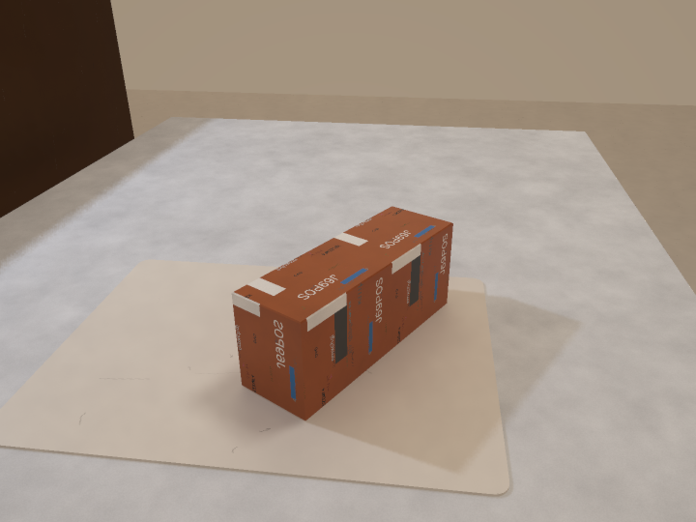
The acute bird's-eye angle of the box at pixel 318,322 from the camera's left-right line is 52°.
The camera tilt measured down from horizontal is 27°.
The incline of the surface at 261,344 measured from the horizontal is 90°.
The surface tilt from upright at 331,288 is 90°.
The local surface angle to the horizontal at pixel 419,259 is 90°.
